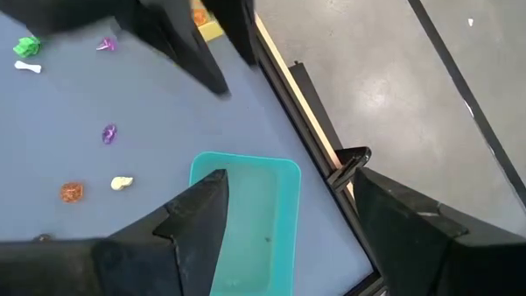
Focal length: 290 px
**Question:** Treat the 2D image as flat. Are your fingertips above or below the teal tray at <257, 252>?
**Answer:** The fingertips appear above the teal tray at <257, 252> in the 2D image.

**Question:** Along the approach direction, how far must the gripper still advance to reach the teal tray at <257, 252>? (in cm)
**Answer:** 20.6 centimetres in the pointing direction.

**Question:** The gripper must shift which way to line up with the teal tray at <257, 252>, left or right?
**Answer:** Going by the photo, left.

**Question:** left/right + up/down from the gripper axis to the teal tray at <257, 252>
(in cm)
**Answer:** The gripper should go 1.8 centimetres to the left and 22.1 centimetres down.

